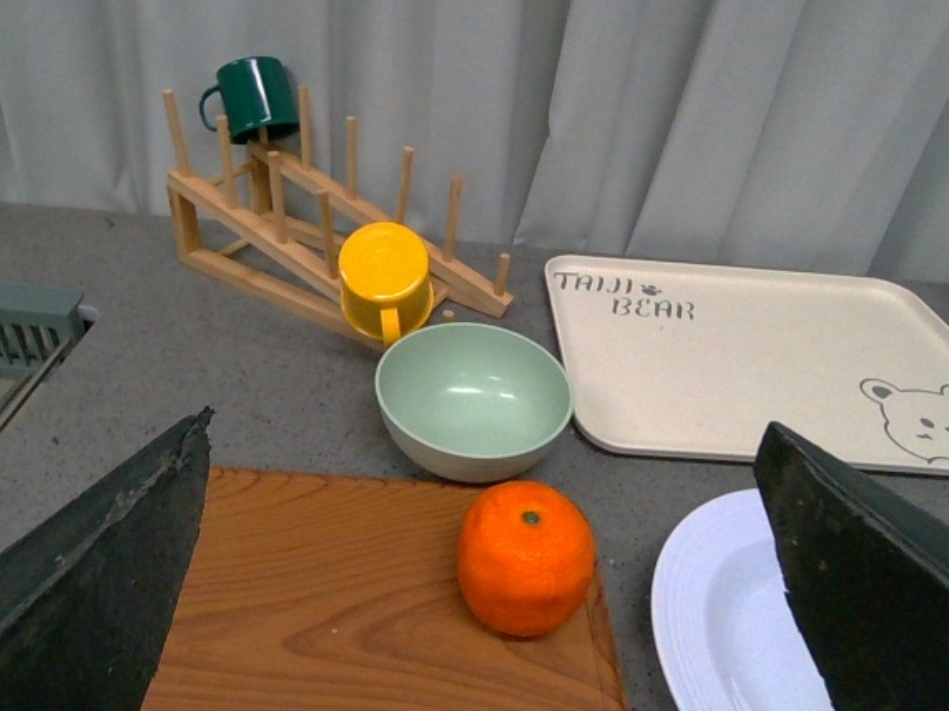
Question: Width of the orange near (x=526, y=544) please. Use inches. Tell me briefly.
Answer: 2.8 inches wide.

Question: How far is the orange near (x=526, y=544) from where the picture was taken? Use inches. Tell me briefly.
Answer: Roughly 13.1 inches from the viewpoint.

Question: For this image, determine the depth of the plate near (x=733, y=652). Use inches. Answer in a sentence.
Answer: It's roughly 14.3 inches from the lens.

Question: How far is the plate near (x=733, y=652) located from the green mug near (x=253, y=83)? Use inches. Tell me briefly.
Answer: About 23.8 inches apart.

